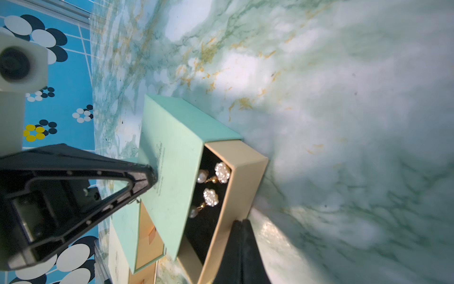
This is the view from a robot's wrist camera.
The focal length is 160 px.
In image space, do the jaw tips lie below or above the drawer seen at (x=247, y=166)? below
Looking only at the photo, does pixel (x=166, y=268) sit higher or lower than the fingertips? lower
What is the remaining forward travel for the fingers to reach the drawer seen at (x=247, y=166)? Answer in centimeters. approx. 0.7cm
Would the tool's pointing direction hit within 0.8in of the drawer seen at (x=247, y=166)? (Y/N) N
